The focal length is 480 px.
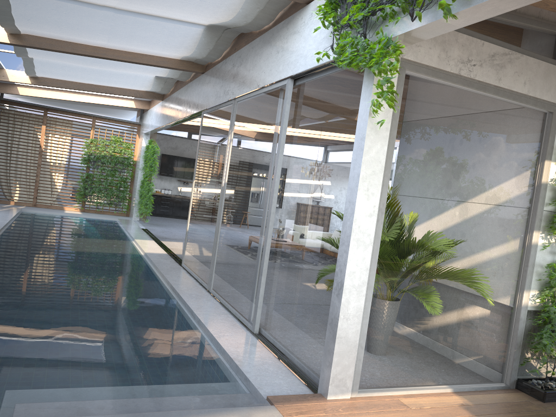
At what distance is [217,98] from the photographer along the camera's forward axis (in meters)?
7.53

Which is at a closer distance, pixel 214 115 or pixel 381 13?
pixel 381 13

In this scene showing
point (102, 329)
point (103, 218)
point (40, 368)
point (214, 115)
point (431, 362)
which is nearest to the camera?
point (40, 368)

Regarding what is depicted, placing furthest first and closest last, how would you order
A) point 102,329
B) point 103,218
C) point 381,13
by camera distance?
point 103,218 > point 102,329 > point 381,13

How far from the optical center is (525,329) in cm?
461

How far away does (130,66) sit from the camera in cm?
907

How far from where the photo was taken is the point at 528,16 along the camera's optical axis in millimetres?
4147

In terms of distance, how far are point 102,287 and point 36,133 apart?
10845 mm

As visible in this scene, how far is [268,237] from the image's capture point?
509 cm

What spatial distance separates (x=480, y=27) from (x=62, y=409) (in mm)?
4264

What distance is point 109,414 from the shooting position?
125 inches

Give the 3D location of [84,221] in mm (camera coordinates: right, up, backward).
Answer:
(-5391, -372, -13447)

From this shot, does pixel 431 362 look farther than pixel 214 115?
No

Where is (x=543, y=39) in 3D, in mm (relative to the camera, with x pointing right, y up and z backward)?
(2373, 1510, -4299)

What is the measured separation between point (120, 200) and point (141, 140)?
2.13 metres

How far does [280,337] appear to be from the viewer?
15.5 ft

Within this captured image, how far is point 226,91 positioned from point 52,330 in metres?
4.10

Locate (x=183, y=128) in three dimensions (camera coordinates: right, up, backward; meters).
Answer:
(-3.42, 2.87, -17.36)

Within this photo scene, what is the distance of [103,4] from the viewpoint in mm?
5978

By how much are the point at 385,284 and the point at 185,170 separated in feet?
49.0

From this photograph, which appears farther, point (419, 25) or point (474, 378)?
point (474, 378)

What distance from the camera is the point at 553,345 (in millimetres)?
4360

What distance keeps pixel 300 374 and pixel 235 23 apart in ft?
13.8
